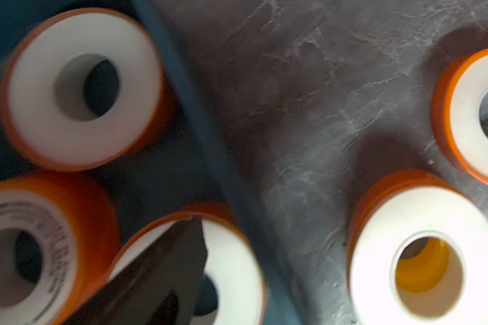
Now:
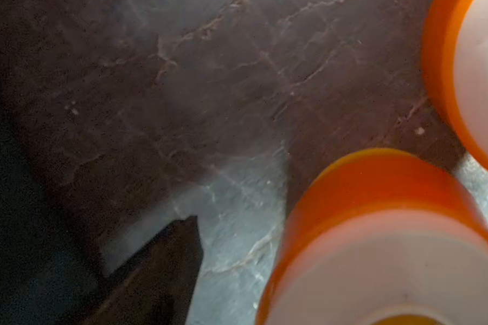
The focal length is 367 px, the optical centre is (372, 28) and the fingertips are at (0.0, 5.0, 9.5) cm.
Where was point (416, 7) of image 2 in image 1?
[427, 87]
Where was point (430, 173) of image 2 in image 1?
[439, 179]
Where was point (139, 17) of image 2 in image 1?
[275, 87]
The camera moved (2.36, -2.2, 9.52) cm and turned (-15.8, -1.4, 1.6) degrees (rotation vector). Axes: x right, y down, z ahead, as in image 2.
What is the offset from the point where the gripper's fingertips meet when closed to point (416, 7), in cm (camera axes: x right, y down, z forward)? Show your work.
Match in image 1: (427, 87)
Lens distortion: small, but non-square pixels can throw off triangulation
Depth by eye ≈ 12.3 cm
Right of the camera = (x − centre x) × depth ÷ focal length = (416 − 372) × 12.3 ÷ 367 = 1.5 cm
Down from the camera = (y − centre y) × depth ÷ focal length = (7 − 28) × 12.3 ÷ 367 = -0.7 cm
Offset = (right, down, depth) − fingertips = (1.5, -0.7, 12.3) − (0.0, 5.0, 9.5) = (1.5, -5.7, 2.8) cm
If I closed now, would that point be between the fingertips? no
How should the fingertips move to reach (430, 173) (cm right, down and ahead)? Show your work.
Match in image 1: (439, 179)
Lens distortion: small
Corrected for the turn = (439, 179) rotated by (15.8, 1.4, -1.6) degrees = (446, 69)
Disparity in y = 69 − 173 = -104 px
Pixels from centre = 69 − 28 = 41 px
Depth = (focal length × move down − pixels from centre × move ahead) ÷ disparity = (367 × (-2.2) − 41 × 9.52) ÷ (-104) = (-807.4 − 390.32) ÷ (-104) = -1197.72 ÷ (-104) = 11.5 cm
Right of the camera ≈ 1.8 cm
Down from the camera ≈ 4.3 cm
Offset = (right, down, depth) − fingertips = (1.8, 4.3, 11.5) − (0.0, 5.0, 9.5) = (1.8, -0.7, 2.0) cm
If I closed now, would that point be between the fingertips? no
